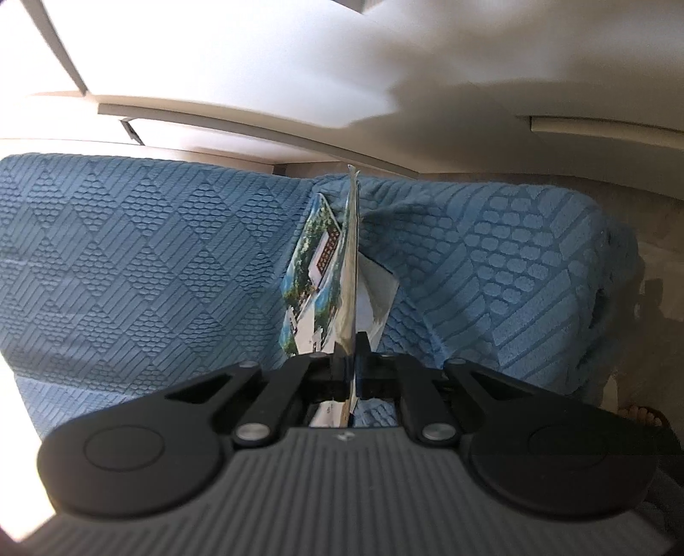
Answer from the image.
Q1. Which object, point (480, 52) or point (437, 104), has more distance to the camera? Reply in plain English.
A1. Point (437, 104), by depth.

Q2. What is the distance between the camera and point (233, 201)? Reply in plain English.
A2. About 0.385 m.

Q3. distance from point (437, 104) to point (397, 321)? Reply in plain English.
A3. They're about 0.226 m apart.

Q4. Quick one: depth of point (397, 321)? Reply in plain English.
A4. Its depth is about 0.247 m.

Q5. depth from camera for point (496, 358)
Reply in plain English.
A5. Roughly 0.172 m.

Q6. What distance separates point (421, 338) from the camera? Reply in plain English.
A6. Approximately 0.226 m.

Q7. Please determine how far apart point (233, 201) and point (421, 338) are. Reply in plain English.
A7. It's about 0.292 m.

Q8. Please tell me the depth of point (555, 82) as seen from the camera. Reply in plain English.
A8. I'd say 0.170 m.

